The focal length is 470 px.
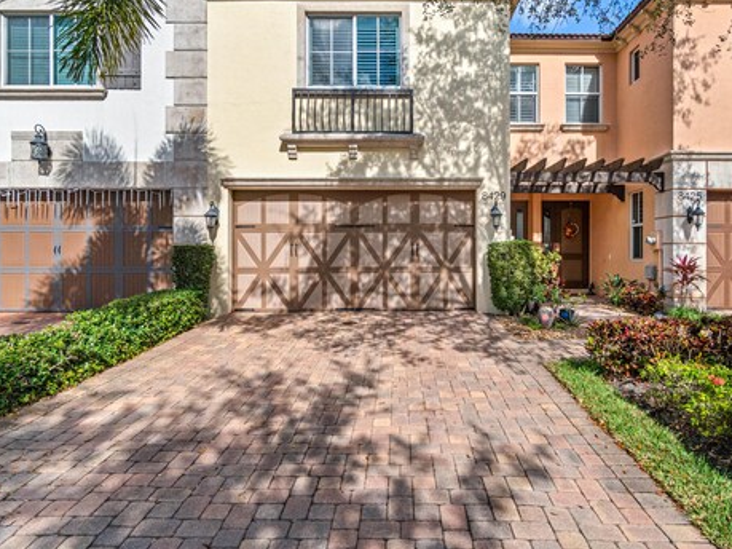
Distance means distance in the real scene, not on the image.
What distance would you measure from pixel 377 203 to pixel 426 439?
6.51m

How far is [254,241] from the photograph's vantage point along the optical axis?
10.1 meters

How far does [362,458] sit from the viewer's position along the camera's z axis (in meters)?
3.71

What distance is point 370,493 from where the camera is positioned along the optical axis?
321 cm

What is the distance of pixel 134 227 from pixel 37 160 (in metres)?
2.13

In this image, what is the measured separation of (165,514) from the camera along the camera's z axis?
311 centimetres

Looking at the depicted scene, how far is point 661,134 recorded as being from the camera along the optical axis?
9.31m

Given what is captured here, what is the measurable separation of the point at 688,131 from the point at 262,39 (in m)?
8.72

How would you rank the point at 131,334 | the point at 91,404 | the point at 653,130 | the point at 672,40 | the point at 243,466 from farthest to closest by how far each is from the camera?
the point at 653,130
the point at 672,40
the point at 131,334
the point at 91,404
the point at 243,466

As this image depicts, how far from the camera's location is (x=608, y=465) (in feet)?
11.3

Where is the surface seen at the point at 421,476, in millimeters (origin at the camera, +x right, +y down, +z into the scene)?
(411, 1427, 3411)

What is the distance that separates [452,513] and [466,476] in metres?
0.45

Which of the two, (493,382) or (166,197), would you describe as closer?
(493,382)

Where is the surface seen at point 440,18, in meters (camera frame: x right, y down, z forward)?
(1.52, -5.14, 9.18)

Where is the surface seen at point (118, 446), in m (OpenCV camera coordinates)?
(-1.97, 1.38, 4.14)

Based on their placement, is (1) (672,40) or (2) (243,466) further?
(1) (672,40)

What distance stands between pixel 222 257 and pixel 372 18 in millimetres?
5676

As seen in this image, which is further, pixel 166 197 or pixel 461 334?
pixel 166 197

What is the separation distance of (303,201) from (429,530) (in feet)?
25.8

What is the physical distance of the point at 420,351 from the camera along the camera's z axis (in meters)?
6.75

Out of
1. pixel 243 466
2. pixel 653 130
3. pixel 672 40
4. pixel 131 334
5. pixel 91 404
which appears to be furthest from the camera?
pixel 653 130

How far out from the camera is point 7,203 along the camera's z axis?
10188mm

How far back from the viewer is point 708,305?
9.06 m
